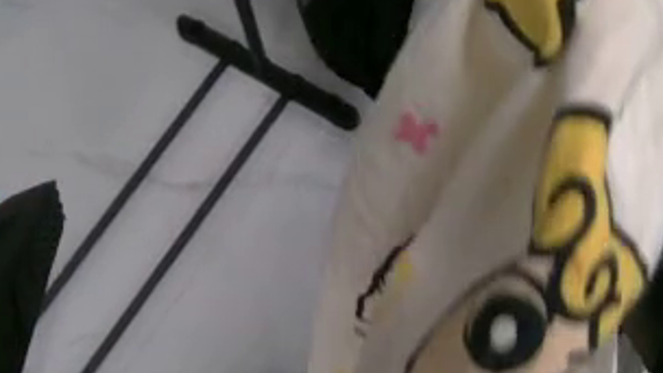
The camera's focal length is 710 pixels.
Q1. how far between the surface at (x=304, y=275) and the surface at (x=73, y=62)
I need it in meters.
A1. Around 0.642 m, point to point.

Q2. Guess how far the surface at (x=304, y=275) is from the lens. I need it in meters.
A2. Estimated at 1.179 m.

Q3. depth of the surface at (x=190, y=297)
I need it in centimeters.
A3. Approximately 117.9 cm.

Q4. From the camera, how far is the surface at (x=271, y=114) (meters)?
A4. Close to 1.295 m.

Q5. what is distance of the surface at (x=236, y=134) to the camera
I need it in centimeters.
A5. Approximately 128.9 cm.

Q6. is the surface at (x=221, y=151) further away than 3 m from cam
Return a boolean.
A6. false

